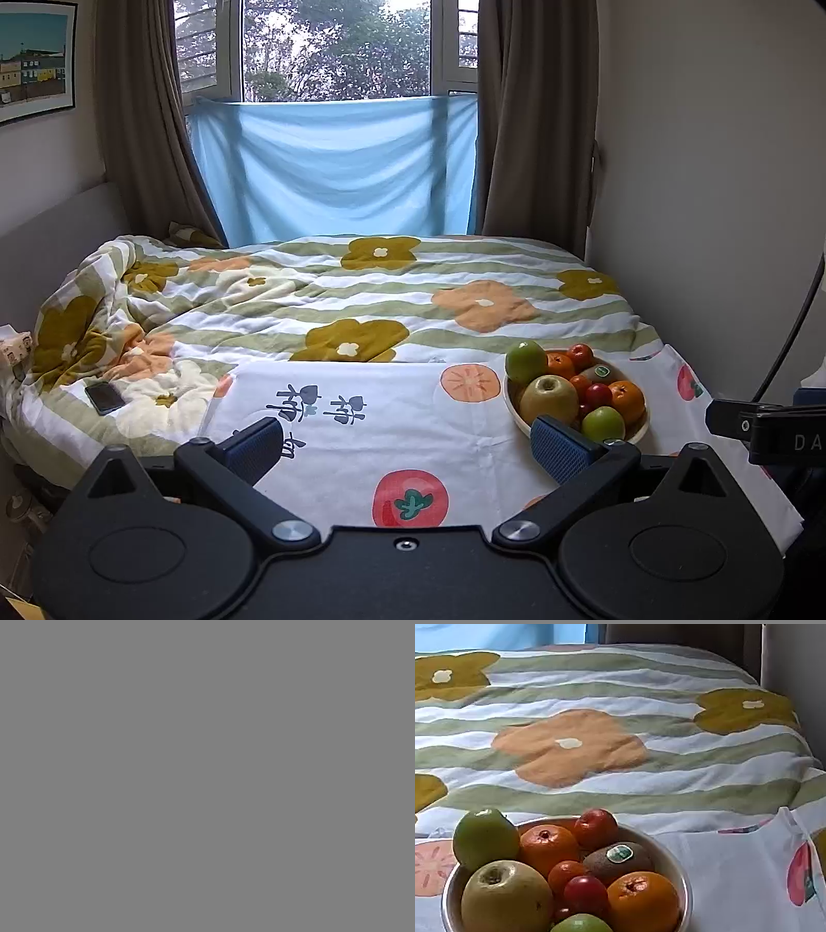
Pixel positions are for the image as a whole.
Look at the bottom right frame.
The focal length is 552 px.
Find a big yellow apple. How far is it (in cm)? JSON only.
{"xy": [507, 909], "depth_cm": 39.7}
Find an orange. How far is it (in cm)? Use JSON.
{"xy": [642, 907], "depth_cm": 39.9}
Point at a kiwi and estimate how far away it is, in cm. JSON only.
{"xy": [617, 859], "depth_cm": 45.4}
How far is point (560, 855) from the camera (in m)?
0.465
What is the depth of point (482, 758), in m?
1.022
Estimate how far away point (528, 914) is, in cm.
39.9
